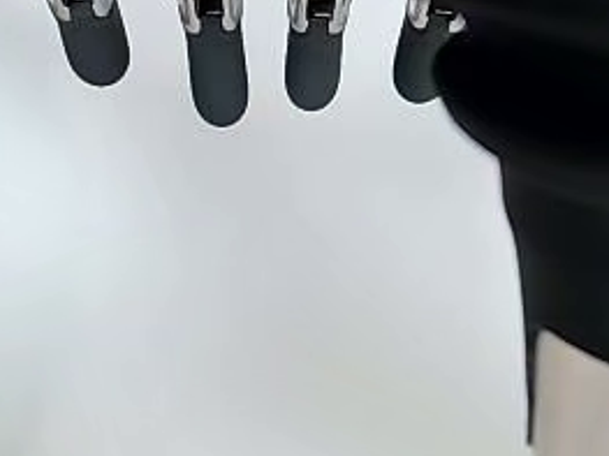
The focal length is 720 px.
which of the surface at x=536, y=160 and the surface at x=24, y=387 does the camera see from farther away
The surface at x=24, y=387.
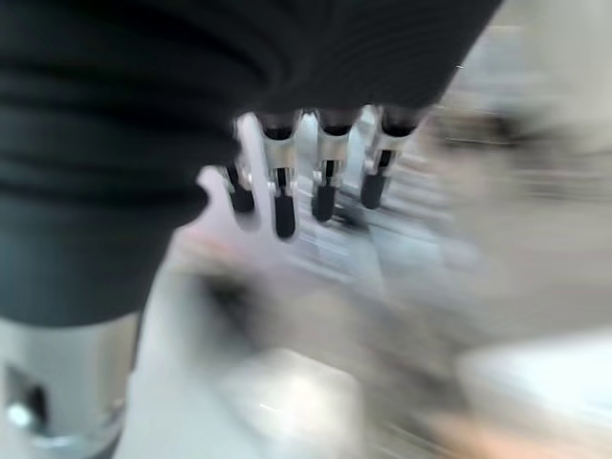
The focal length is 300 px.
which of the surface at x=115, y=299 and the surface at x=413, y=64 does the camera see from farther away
The surface at x=413, y=64.
